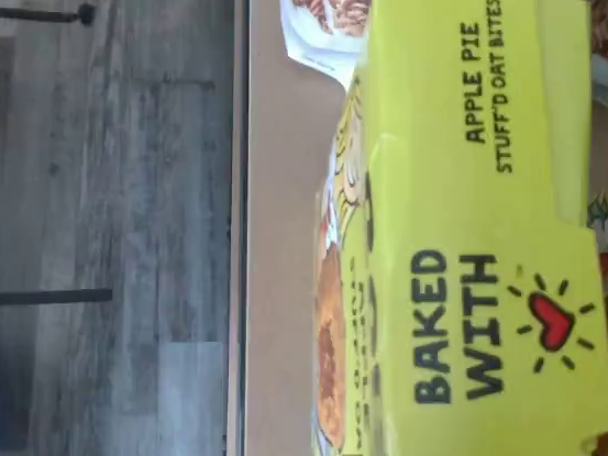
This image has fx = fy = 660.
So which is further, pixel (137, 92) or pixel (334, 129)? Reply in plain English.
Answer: In this photo, of pixel (137, 92) and pixel (334, 129), the more distant one is pixel (137, 92).
